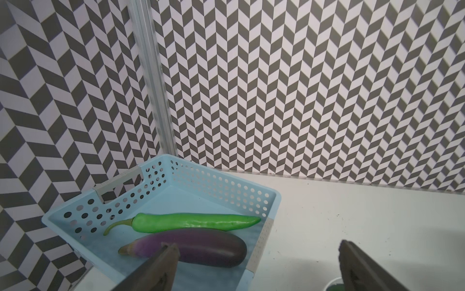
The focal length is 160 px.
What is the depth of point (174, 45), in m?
0.385
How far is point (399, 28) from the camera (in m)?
0.333
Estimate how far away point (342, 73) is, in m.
0.377
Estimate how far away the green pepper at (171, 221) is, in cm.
29.5
